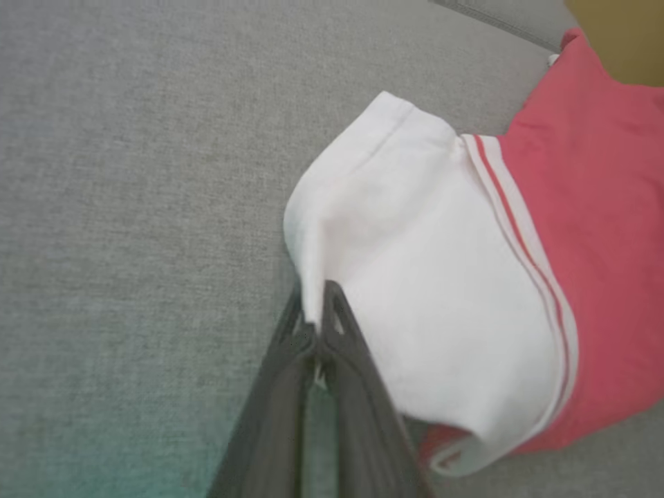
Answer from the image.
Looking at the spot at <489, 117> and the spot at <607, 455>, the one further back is the spot at <489, 117>.
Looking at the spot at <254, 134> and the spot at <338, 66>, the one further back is the spot at <338, 66>.
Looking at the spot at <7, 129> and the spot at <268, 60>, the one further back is the spot at <268, 60>.
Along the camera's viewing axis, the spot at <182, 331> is 96 millimetres out.
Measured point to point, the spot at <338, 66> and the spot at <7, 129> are 144 millimetres apart.
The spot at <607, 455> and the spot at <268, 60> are 227 millimetres apart.
